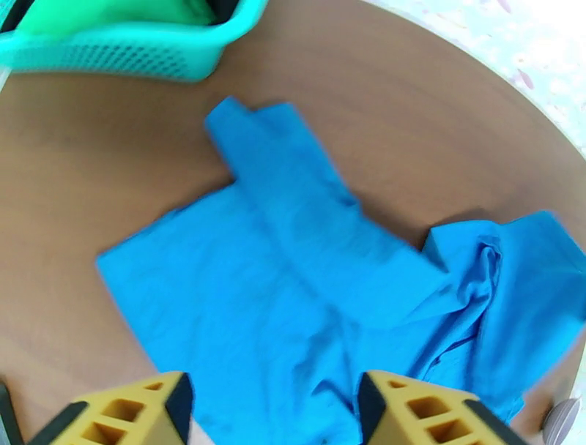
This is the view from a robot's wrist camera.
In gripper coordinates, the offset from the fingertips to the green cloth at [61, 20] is 13.9cm left, 14.9cm up and 10.6cm forward.
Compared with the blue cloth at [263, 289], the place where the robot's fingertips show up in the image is lower.
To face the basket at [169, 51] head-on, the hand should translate 7.5cm left and 11.3cm up.
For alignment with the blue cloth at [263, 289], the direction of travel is left.
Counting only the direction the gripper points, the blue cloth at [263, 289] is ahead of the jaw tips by 13.4cm.
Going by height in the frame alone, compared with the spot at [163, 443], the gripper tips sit higher.
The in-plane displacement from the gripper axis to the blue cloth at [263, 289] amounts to 1.4cm left and 6.6cm down.
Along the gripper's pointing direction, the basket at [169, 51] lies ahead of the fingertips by 14.8cm.
